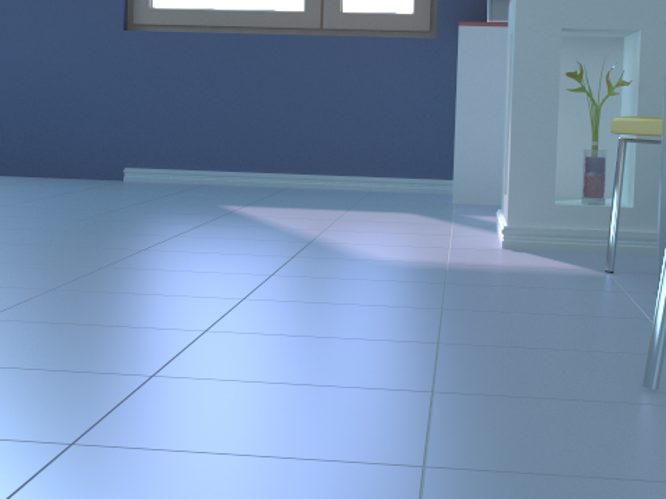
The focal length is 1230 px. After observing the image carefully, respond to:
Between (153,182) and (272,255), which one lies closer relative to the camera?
(272,255)

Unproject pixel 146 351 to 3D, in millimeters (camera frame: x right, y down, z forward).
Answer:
(-285, 155, 1890)

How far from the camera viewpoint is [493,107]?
197 inches

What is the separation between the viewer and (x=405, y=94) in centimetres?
564

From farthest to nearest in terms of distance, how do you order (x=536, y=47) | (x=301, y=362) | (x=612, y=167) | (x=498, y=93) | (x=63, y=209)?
(x=498, y=93)
(x=63, y=209)
(x=612, y=167)
(x=536, y=47)
(x=301, y=362)

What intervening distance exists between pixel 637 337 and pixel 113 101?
4.06 m

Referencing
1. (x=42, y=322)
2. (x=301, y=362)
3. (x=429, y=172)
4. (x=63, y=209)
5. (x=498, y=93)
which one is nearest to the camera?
(x=301, y=362)

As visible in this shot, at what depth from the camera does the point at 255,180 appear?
5.75 meters

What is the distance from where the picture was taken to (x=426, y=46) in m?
5.61

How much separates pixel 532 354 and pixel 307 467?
0.74 m

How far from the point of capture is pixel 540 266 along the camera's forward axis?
121 inches

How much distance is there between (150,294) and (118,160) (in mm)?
3483

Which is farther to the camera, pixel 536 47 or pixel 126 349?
pixel 536 47

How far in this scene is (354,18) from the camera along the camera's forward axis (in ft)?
18.6

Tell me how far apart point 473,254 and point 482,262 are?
177mm

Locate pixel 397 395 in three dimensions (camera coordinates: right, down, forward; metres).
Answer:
(0.09, 0.19, 1.66)

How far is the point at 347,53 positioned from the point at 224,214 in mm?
1662

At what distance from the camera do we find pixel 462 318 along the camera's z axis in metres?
2.29

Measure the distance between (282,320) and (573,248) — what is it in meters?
1.47

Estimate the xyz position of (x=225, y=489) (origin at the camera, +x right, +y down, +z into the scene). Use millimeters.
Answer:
(-106, 237, 1234)

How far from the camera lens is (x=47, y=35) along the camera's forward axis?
5.79 meters

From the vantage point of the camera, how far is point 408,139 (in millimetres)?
5661

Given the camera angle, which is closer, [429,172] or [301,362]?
[301,362]
